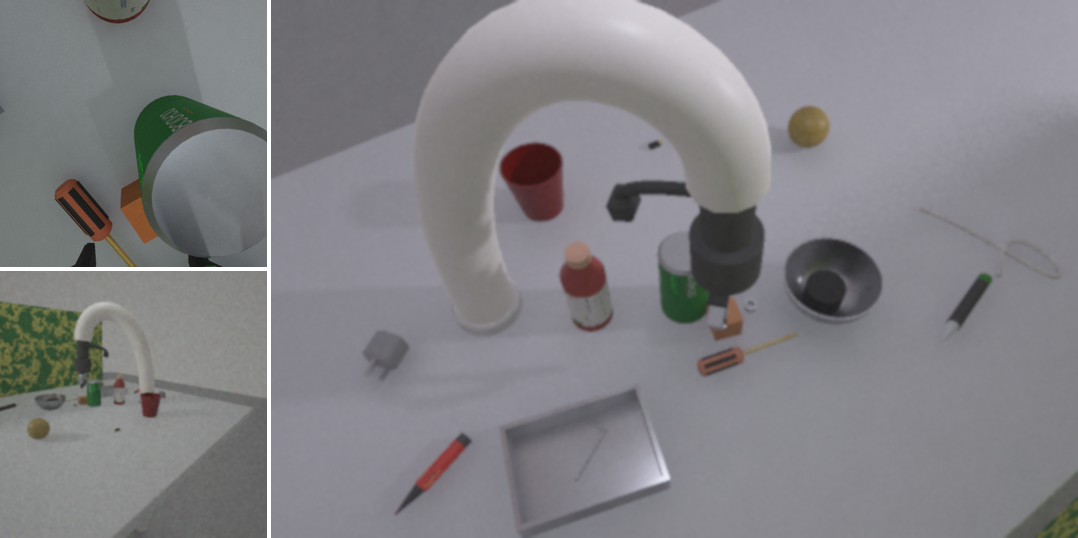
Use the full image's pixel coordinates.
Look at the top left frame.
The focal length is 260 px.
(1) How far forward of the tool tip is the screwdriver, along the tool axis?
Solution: 5.7 centimeters
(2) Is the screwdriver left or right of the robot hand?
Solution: Left
